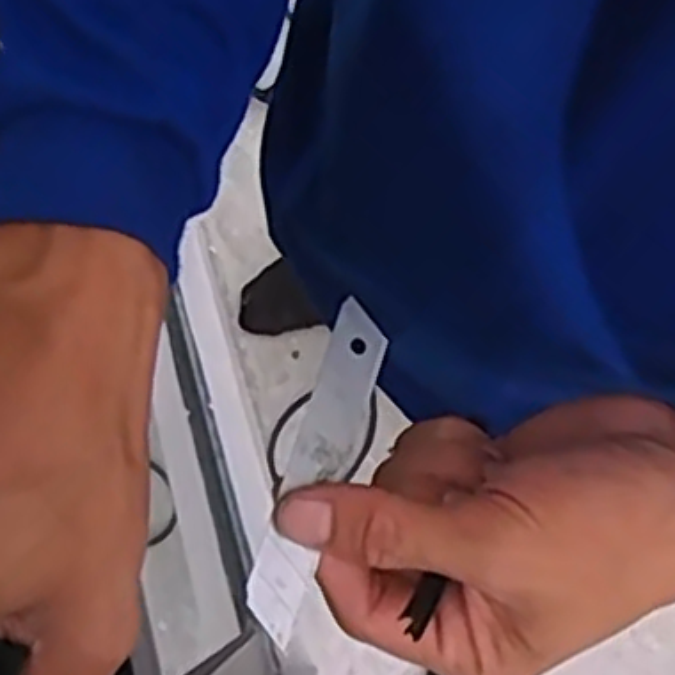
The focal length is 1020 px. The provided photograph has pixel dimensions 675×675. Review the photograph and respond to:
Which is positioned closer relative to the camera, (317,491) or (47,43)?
(47,43)

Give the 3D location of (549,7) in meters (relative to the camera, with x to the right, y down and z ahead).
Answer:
(0.059, -0.091, 0.279)

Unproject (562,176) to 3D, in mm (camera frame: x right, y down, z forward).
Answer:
(64, -46, 296)

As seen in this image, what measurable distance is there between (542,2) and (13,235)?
0.159m

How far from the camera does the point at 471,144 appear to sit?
0.336m

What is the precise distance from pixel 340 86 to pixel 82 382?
0.193 m

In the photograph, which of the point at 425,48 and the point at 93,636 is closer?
the point at 93,636

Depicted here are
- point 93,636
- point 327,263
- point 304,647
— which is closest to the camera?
point 93,636

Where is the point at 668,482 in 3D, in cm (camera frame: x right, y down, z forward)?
(8.9, 3.8, 29.6)

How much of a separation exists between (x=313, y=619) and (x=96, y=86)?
0.968m

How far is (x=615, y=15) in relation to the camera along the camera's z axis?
260 millimetres

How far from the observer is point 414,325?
1.381ft

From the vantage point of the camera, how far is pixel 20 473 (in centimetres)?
24.1

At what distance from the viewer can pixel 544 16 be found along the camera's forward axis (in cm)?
28.1

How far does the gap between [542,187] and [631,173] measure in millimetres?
31

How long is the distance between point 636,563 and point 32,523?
15.7 cm

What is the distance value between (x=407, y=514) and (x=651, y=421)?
0.081m

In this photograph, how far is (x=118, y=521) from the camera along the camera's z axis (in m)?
0.259

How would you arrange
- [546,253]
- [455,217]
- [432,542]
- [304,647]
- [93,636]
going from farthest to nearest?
1. [304,647]
2. [455,217]
3. [546,253]
4. [432,542]
5. [93,636]

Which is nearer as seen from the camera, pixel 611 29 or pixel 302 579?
pixel 611 29

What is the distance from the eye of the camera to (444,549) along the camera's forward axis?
0.290m

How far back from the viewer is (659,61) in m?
0.255

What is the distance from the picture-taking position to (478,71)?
31.6 cm
